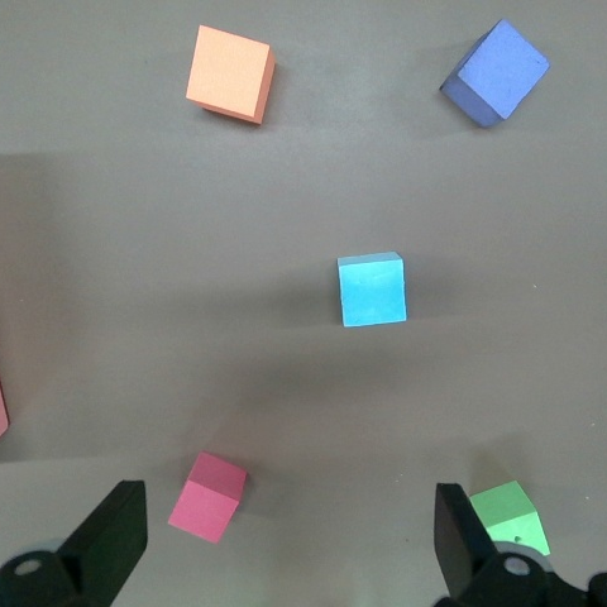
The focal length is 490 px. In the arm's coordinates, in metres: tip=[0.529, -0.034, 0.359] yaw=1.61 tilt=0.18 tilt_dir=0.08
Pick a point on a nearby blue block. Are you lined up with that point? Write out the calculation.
Nearby blue block: pixel (372, 288)
Going straight down, the gripper lands at: (311, 275)
Gap right in the image ≈ 0.059 m
Gap up in the image ≈ -0.001 m
Image right, in the arm's axes = (cos(yaw), sin(yaw)) = (cos(1.61), sin(1.61)) = (-0.039, 0.999)
Image up, in the arm's axes = (-sin(yaw), cos(yaw)) = (-0.999, -0.039)
Move = gap right × image right + gap up × image up = 0.059 × (-0.039, 0.999) + (-0.001) × (-0.999, -0.039) = (-0.001, 0.059) m
Goal = tip + move = (0.529, -0.034) + (-0.001, 0.059) = (0.528, 0.025) m
Length of the move = √((-0.001)² + 0.059²) = 0.059 m
Lined up (within 0.02 m)? 0.059 ≥ 0.02, so no
